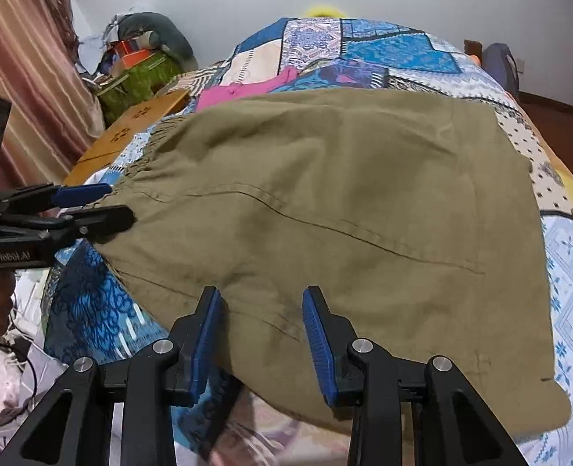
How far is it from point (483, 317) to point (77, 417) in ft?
0.570

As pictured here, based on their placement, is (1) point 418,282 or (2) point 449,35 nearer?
(1) point 418,282

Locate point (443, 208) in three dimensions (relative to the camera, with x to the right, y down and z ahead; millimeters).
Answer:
(103, -16, 156)

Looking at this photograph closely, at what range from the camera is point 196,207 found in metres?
0.153

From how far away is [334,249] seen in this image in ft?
0.445

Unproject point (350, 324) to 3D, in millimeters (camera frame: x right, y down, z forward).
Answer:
(23, 32, 91)

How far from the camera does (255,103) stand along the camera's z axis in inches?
7.67

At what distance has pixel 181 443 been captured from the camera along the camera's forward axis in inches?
3.63

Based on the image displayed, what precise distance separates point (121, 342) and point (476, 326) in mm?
191

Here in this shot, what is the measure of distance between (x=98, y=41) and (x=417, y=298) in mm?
2335

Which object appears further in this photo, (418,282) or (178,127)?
(178,127)

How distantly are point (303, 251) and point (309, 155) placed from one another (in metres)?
0.061

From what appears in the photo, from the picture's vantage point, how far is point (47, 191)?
0.161 metres

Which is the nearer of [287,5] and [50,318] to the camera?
[50,318]

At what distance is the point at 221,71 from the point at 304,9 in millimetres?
950

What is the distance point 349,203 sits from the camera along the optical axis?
5.74 inches

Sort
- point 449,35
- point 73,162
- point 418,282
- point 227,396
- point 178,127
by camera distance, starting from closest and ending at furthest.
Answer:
point 227,396 < point 418,282 < point 178,127 < point 449,35 < point 73,162

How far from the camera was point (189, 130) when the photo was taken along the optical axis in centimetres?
19.4

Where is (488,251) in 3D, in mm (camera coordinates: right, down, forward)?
(129, 12, 137)

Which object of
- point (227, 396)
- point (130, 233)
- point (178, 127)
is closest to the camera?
point (227, 396)

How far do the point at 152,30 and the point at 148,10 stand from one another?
25.3 centimetres

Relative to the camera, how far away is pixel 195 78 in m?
0.975

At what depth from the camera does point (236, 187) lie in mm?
153
